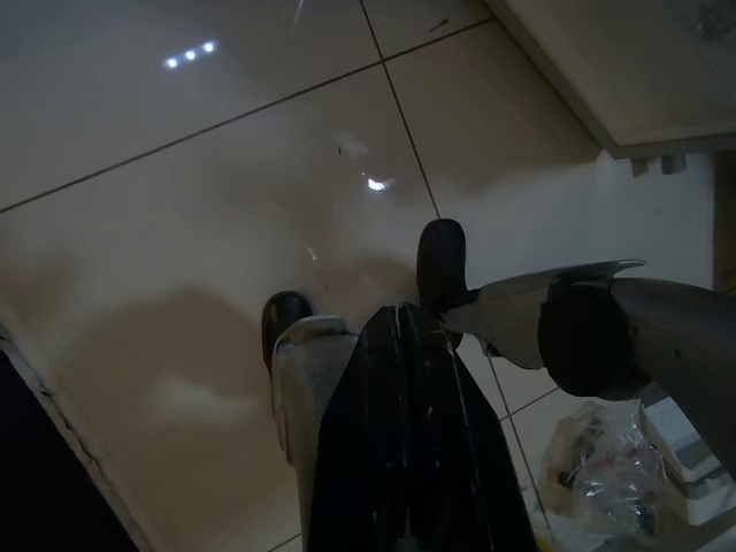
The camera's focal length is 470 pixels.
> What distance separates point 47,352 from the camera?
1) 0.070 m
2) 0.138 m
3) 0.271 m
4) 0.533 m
4
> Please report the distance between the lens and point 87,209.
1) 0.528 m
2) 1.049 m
1
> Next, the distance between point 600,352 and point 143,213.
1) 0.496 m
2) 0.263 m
1
